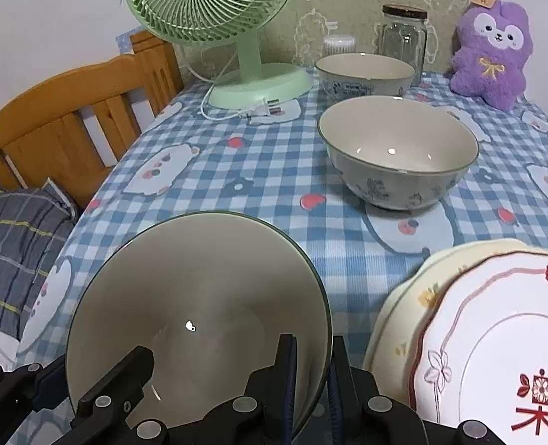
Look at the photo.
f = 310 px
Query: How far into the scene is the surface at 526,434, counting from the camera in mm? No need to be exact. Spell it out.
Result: Eighty-nine millimetres
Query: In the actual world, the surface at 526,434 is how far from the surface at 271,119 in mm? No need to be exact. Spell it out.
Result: Four hundred nine millimetres
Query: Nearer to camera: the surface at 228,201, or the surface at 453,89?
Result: The surface at 228,201
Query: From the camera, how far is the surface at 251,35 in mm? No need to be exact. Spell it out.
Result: Four hundred millimetres
